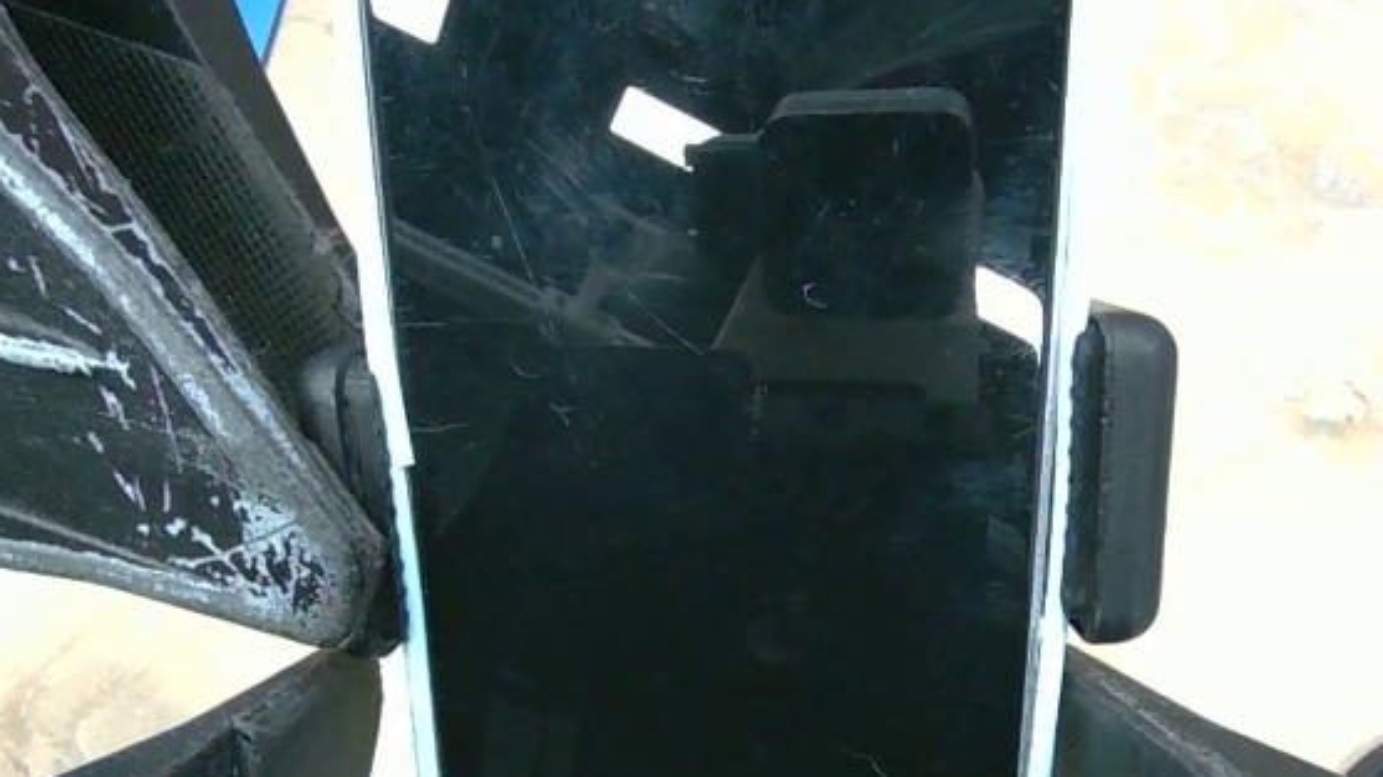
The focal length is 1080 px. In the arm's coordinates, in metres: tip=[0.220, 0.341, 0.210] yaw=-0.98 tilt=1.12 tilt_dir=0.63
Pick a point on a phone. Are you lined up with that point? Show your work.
Phone: at (721, 137)
Spot straight below the gripper: (696, 661)
Gap right in the image ~ 0.007 m
Gap up in the image ~ 0.047 m
Image right, in the arm's axes = (cos(yaw), sin(yaw)) = (cos(-0.98), sin(-0.98)) = (0.557, -0.830)
Image up, in the arm's axes = (-sin(yaw), cos(yaw)) = (0.830, 0.557)
Move = gap right * image right + gap up * image up = 0.007 * (0.557, -0.830) + 0.047 * (0.830, 0.557) = (0.043, 0.020) m
New position = tip + move = (0.220, 0.341) + (0.043, 0.020) = (0.263, 0.361) m
Distance to move = sqrt(0.043**2 + 0.020**2) = 0.047 m
Lined up (within 0.02 m)? 0.047 >= 0.02, so no
